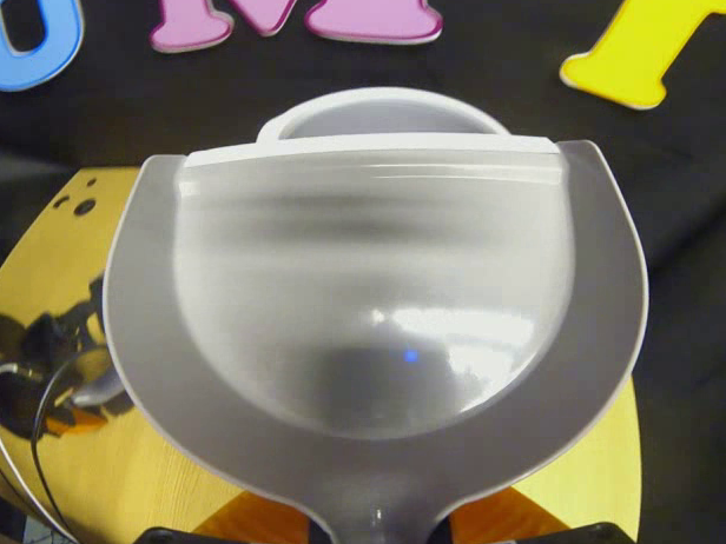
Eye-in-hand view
Estimate the camera's range to the surface at (x=211, y=543). No need to be exact. Answer: 0.06 m.
Please estimate how far the surface at (x=211, y=543) lies from the surface at (x=145, y=61). No need to be exact. Answer: Somewhere around 0.55 m.
Find the depth of the surface at (x=162, y=50). No need to be exact. Answer: Looks like 0.35 m.
What's the depth of the surface at (x=171, y=55) in this frame? No need to be exact. Answer: Its depth is about 0.37 m.
